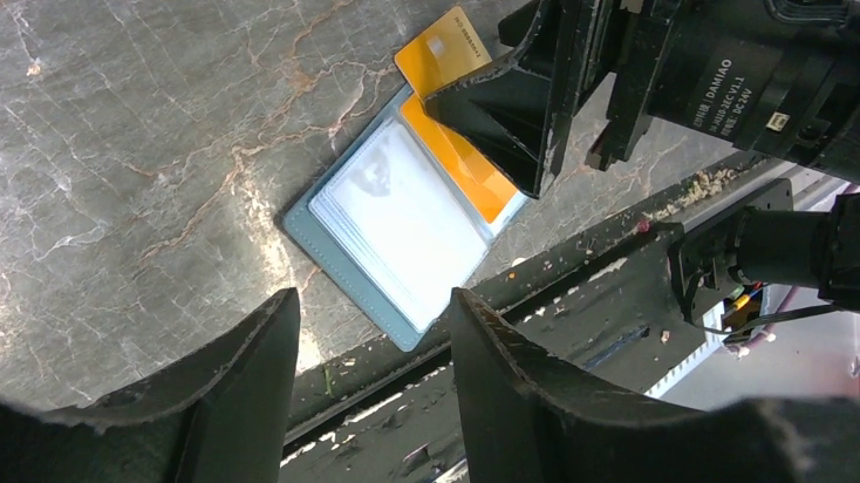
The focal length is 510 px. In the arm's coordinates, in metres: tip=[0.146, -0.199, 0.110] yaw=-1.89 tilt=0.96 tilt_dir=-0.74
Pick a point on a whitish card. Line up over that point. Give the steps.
Whitish card: pixel (403, 219)
Going straight down, the gripper lands at: (266, 271)
Offset right in the image ≈ 0.070 m
Offset up in the image ≈ 0.024 m
Image right, in the arm's axes = (cos(yaw), sin(yaw)) = (cos(-1.89), sin(-1.89)) = (-0.314, -0.949)
Image up, in the arm's axes = (-sin(yaw), cos(yaw)) = (0.949, -0.314)
Move = offset right * image right + offset up * image up = 0.070 * (-0.314, -0.949) + 0.024 * (0.949, -0.314) = (0.001, -0.074) m
Goal = tip + move = (0.146, -0.199) + (0.001, -0.074) = (0.147, -0.273) m
Length of the move = sqrt(0.001^2 + (-0.074)^2) = 0.074 m
Lined up to begin with (within 0.02 m)? 0.074 >= 0.02, so no
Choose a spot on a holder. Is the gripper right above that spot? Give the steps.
Holder: pixel (304, 225)
Going straight down, the gripper lands at: (266, 271)
Offset right in the image ≈ 0.016 m
Offset up in the image ≈ 0.021 m
Image right, in the arm's axes = (cos(yaw), sin(yaw)) = (cos(-1.89), sin(-1.89)) = (-0.314, -0.949)
Image up, in the arm's axes = (-sin(yaw), cos(yaw)) = (0.949, -0.314)
Move = offset right * image right + offset up * image up = 0.016 * (-0.314, -0.949) + 0.021 * (0.949, -0.314) = (0.015, -0.022) m
Goal = tip + move = (0.146, -0.199) + (0.015, -0.022) = (0.161, -0.221) m
Length of the move = sqrt(0.015^2 + (-0.022)^2) = 0.027 m
Lined up (within 0.02 m)? 0.027 >= 0.02, so no
